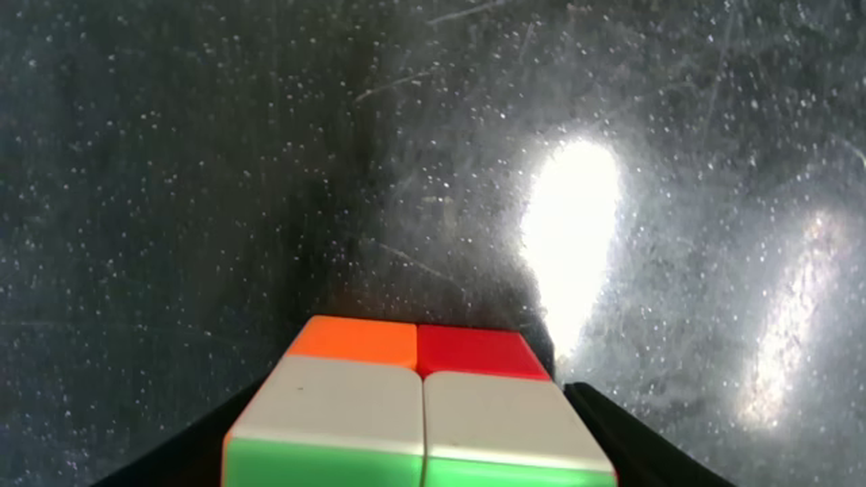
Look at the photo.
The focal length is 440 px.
How far back from the lens is the colour cube? Measure in meters. No need to be exact. Answer: Approximately 0.07 m
